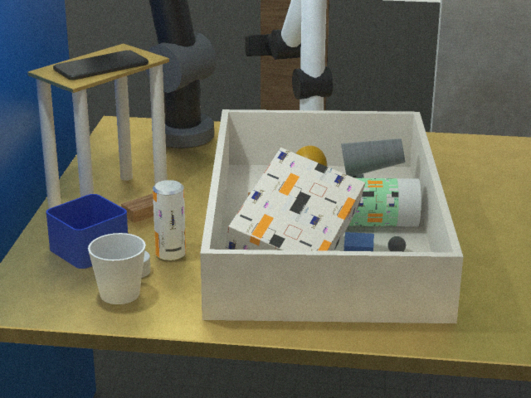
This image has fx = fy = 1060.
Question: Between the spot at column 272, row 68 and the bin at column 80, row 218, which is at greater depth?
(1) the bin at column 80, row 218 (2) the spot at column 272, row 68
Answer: (2)

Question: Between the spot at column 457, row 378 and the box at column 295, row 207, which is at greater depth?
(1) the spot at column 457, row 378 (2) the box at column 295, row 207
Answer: (1)

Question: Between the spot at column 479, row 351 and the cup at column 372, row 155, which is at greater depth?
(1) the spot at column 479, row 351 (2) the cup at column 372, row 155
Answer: (2)

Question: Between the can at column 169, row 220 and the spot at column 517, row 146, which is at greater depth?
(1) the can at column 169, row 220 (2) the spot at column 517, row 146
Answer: (2)

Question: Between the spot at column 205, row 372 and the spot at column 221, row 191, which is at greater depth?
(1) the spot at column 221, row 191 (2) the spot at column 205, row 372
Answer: (2)

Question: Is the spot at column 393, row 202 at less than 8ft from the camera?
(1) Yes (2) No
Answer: (1)

